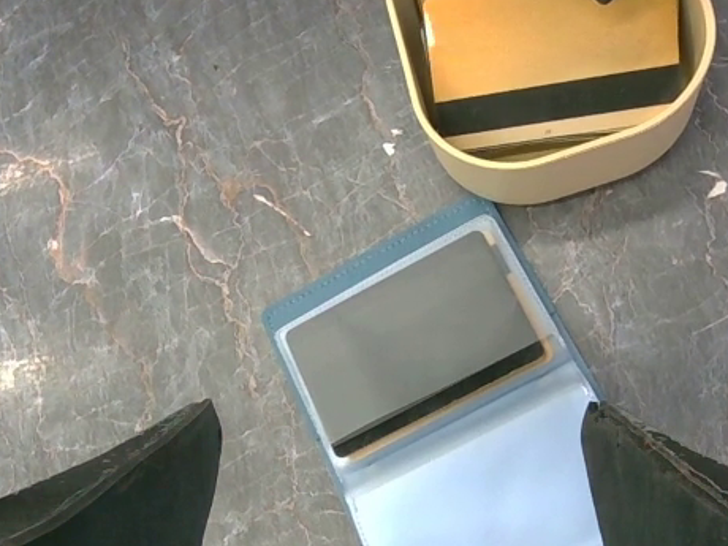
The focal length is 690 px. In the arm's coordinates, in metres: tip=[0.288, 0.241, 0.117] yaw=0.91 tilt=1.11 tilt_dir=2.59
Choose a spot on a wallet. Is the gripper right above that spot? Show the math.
Wallet: pixel (440, 377)
Where the gripper would land: (460, 443)
Offset right in the image ≈ -0.007 m
Offset up in the image ≈ 0.024 m
Image right, in the arm's axes = (cos(yaw), sin(yaw)) = (cos(0.91), sin(0.91)) = (0.614, 0.790)
Image up, in the arm's axes = (-sin(yaw), cos(yaw)) = (-0.790, 0.614)
Move = offset right × image right + offset up × image up = -0.007 × (0.614, 0.790) + 0.024 × (-0.790, 0.614) = (-0.023, 0.009) m
New position = tip + move = (0.288, 0.241) + (-0.023, 0.009) = (0.265, 0.250) m
Distance to move = √((-0.023)² + 0.009²) = 0.025 m
Lined up (within 0.02 m)? 0.025 ≥ 0.02, so no
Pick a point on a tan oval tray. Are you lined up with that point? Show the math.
Tan oval tray: pixel (519, 182)
Where the gripper would land: (460, 443)
Offset right in the image ≈ 0.025 m
Offset up in the image ≈ 0.092 m
Image right, in the arm's axes = (cos(yaw), sin(yaw)) = (cos(0.91), sin(0.91)) = (0.614, 0.790)
Image up, in the arm's axes = (-sin(yaw), cos(yaw)) = (-0.790, 0.614)
Move = offset right × image right + offset up × image up = 0.025 × (0.614, 0.790) + 0.092 × (-0.790, 0.614) = (-0.057, 0.076) m
New position = tip + move = (0.288, 0.241) + (-0.057, 0.076) = (0.231, 0.317) m
Distance to move = √((-0.057)² + 0.076²) = 0.095 m
Lined up (within 0.02 m)? 0.095 ≥ 0.02, so no
